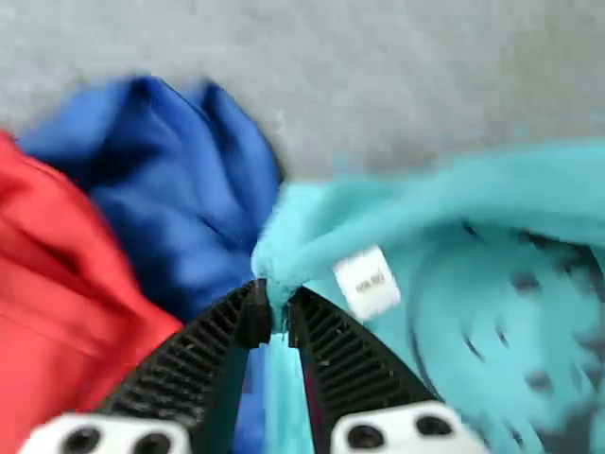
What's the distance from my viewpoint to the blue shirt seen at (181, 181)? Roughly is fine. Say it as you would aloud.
Two hundred four millimetres
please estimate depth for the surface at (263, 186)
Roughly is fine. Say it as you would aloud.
One hundred ninety-seven millimetres
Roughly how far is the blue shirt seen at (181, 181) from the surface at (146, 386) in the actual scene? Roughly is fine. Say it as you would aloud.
One hundred thirty-one millimetres
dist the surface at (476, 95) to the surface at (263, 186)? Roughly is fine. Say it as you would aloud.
One hundred two millimetres
